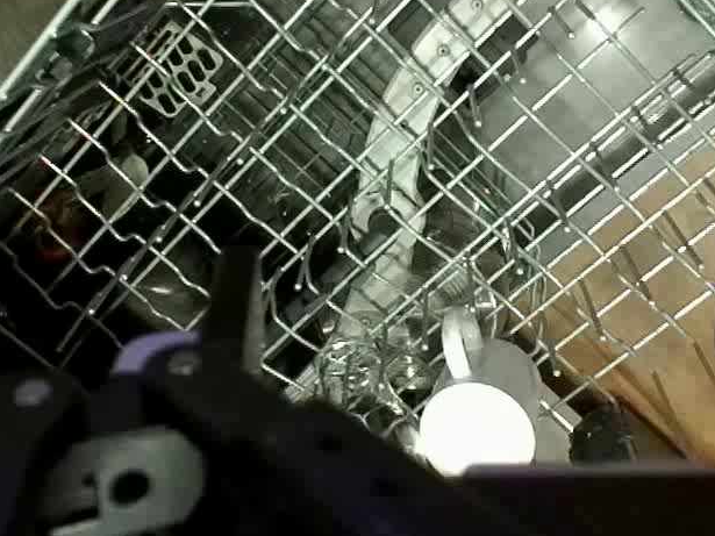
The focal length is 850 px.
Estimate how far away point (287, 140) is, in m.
0.67
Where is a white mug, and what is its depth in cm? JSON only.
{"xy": [479, 412], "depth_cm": 59.8}
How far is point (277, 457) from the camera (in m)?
0.09
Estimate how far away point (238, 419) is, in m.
0.10
